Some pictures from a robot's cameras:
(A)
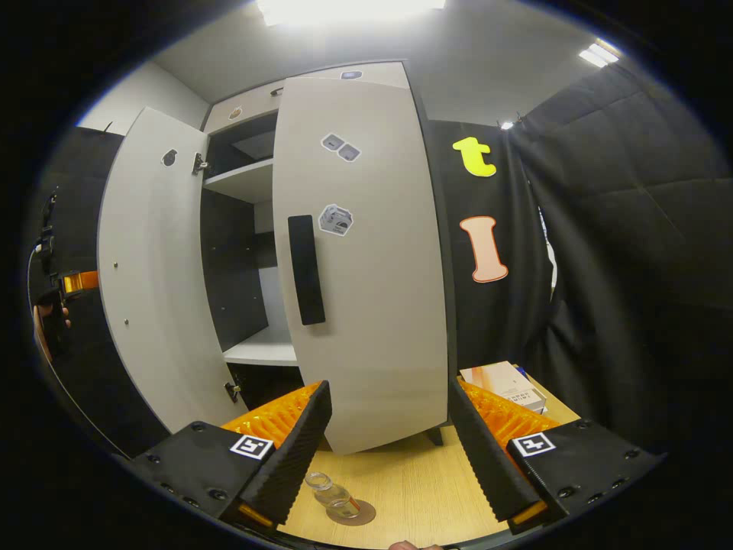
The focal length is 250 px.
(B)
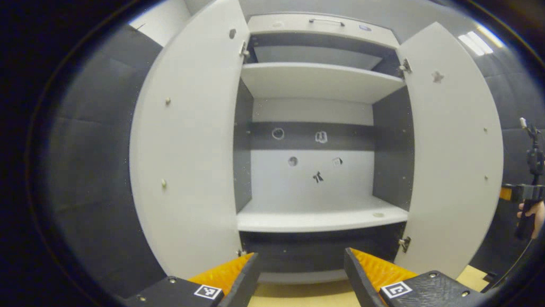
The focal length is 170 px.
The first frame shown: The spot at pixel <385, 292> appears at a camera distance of 0.38 metres.
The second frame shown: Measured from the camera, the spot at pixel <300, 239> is 0.61 metres away.
